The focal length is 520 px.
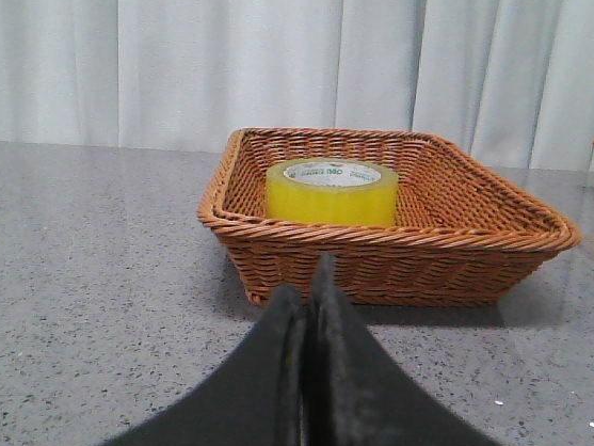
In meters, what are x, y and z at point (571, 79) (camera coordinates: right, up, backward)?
(0.399, 0.209, -0.749)

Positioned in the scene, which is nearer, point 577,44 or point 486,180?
point 486,180

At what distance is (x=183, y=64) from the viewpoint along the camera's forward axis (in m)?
0.74

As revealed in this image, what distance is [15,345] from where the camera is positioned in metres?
0.30

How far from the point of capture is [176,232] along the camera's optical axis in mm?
469

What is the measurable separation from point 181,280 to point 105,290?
5.1cm

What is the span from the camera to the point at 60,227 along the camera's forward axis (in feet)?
1.55

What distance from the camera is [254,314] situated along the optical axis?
33.7cm

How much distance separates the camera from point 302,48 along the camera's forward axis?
734mm

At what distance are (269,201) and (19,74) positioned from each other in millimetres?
524

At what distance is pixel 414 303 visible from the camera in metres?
0.35

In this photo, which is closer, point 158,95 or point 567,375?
point 567,375

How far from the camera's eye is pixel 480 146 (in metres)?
0.79

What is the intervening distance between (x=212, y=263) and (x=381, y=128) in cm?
44.5

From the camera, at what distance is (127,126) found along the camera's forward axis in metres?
0.77

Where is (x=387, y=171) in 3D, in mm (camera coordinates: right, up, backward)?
(78, 45, -447)

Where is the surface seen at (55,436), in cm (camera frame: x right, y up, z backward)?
(-10.5, -9.3, -23.6)

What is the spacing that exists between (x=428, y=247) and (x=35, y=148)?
649 mm

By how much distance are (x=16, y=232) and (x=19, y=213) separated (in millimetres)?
51

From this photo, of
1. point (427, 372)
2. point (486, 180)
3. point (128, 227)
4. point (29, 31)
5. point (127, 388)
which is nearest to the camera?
point (127, 388)

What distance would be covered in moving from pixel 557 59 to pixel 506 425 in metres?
0.66

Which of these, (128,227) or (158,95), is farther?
(158,95)

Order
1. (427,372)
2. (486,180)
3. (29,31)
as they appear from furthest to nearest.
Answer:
(29,31) > (486,180) > (427,372)
